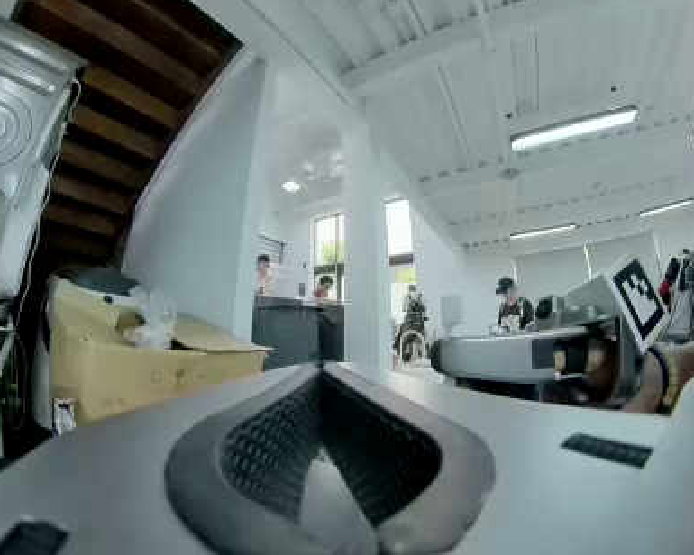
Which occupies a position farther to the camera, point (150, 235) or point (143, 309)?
point (150, 235)

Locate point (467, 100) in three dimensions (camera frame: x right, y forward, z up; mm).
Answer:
(1114, 2023, 1518)

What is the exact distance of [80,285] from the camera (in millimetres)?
1011

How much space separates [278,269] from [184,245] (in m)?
2.307

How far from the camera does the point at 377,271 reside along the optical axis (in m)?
1.747

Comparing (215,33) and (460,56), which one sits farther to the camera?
(460,56)

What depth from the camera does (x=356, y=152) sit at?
1977mm

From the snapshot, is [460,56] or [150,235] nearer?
[460,56]

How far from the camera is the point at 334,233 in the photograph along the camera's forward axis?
3.790 metres

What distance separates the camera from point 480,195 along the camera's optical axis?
155.60 inches

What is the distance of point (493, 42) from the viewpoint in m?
1.228

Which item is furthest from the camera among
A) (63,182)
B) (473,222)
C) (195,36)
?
(473,222)

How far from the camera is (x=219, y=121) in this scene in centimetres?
147.4

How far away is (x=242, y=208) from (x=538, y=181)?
163.76 inches

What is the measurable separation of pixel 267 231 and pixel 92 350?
11.013ft

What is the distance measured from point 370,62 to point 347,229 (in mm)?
1261

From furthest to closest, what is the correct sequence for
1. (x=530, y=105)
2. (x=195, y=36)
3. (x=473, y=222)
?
(x=473, y=222)
(x=530, y=105)
(x=195, y=36)

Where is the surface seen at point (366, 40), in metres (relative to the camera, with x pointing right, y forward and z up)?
(0.185, 1.456, 1.608)

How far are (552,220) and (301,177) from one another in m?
4.386

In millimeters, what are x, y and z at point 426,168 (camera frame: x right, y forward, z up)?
(1017, 3193, 1334)

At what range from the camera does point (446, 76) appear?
1.776m

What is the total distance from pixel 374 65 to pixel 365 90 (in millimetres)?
196

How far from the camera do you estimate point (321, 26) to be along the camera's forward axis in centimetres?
132.1
